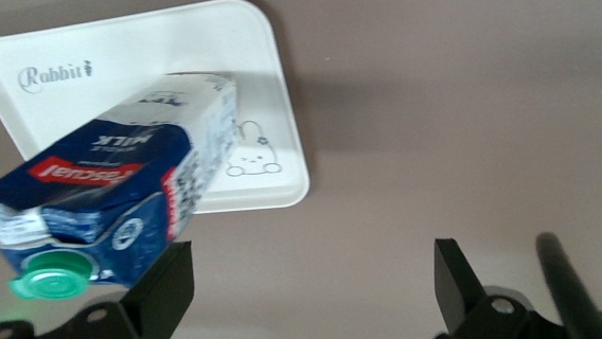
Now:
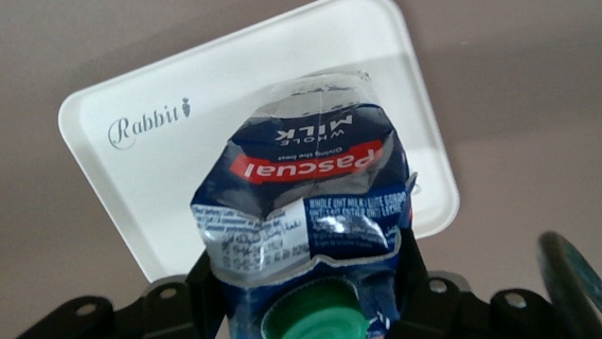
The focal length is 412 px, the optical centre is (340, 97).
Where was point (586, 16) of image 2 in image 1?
[431, 61]
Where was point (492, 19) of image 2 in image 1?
[352, 48]
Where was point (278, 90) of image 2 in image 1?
[166, 71]
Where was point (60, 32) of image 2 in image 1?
out of view
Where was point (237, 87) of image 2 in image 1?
[132, 61]
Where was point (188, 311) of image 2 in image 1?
on the gripper
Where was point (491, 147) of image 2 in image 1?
[341, 151]
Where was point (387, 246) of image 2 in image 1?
moved
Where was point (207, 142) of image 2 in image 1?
[104, 101]
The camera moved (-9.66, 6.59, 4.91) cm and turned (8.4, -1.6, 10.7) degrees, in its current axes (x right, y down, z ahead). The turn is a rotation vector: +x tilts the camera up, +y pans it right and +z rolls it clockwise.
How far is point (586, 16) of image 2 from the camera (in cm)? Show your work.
In image 1: (431, 61)
Lens distortion: small
With the camera's turn undone = (431, 61) rotated by (-8.4, 1.6, -10.7) degrees = (440, 104)
Parallax in x = 440 - 586 = -146 px
Pixels from centre = 440 - 340 = 100 px
Depth = (focal length · move right - pixels from centre · move ahead) / parallax = (412 · (-9.66) - 100 · 4.91) / (-146) = (-3979.92 - 491) / (-146) = -4470.92 / (-146) = 30.6 cm
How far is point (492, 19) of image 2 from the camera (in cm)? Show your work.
In image 1: (352, 48)
Lens distortion: small
With the camera's turn undone = (352, 48) rotated by (-8.4, 1.6, -10.7) degrees = (360, 106)
Parallax in x = 360 - 492 = -132 px
Pixels from centre = 360 - 340 = 20 px
Depth = (focal length · move right - pixels from centre · move ahead) / parallax = (412 · (-9.66) - 20 · 4.91) / (-132) = (-3979.92 - 98.2) / (-132) = -4078.12 / (-132) = 30.9 cm
